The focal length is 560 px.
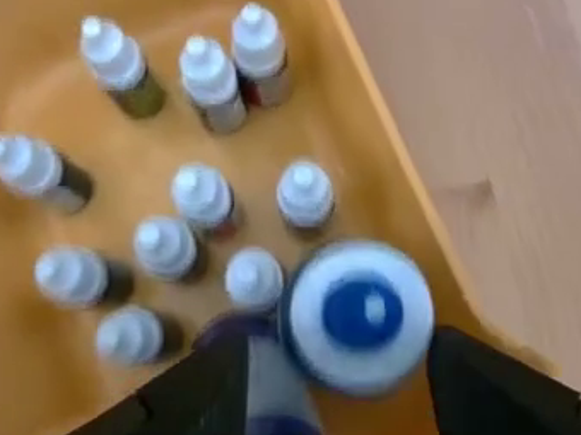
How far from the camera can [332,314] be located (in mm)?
102

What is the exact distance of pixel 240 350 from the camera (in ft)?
0.295

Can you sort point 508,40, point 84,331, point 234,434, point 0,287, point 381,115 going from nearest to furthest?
point 234,434 → point 381,115 → point 0,287 → point 84,331 → point 508,40

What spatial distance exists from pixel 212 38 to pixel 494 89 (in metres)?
0.109

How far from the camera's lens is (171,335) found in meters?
0.195

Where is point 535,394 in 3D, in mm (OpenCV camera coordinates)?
(33, 24, 72)

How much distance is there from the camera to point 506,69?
215mm

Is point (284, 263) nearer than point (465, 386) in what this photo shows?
No

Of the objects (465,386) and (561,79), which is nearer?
(465,386)

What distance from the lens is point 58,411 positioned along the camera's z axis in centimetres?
17.0

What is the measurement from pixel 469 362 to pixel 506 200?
0.436 ft

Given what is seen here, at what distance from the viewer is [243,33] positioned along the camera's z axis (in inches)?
6.85

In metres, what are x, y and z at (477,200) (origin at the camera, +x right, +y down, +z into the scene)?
(0.069, -0.006, 0.204)

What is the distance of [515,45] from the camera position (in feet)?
0.712

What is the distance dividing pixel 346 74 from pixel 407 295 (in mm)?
86

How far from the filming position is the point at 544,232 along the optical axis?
20.0 cm

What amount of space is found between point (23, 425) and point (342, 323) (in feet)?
0.346

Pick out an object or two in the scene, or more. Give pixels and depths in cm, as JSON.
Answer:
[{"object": "blue-capped food coloring bottle", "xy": [356, 316], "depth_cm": 10.1}]
